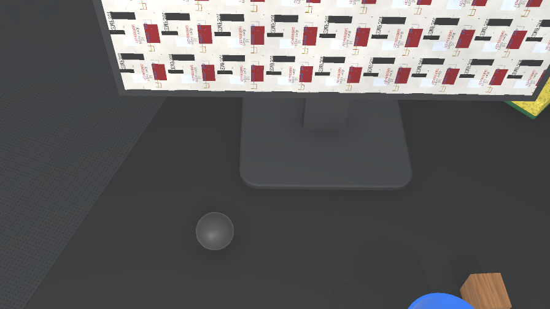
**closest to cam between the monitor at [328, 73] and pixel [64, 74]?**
monitor at [328, 73]

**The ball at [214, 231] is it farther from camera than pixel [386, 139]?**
no

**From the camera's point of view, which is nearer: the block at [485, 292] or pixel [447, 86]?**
block at [485, 292]

